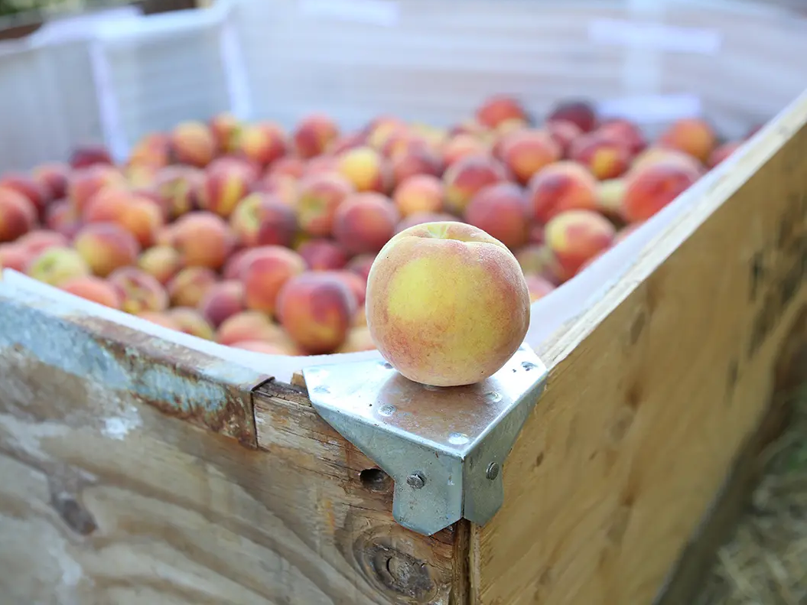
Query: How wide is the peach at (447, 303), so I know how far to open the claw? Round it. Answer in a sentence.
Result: Side to side, the width of the peach at (447, 303) is about 8 centimeters.
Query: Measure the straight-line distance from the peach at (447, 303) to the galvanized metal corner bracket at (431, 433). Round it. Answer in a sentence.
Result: Measured in 3D, the distance from the peach at (447, 303) to the galvanized metal corner bracket at (431, 433) is 6 centimeters.
